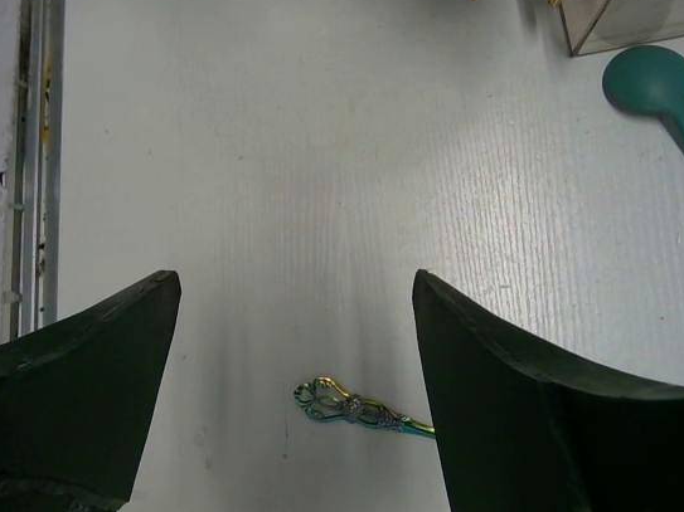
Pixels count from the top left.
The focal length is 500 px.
end effector to the teal spoon @ x=649, y=81 axial	15 cm
the teal spoon @ x=649, y=81 L/R	right
L/R offset to the iridescent spoon @ x=321, y=398	right: 1 cm
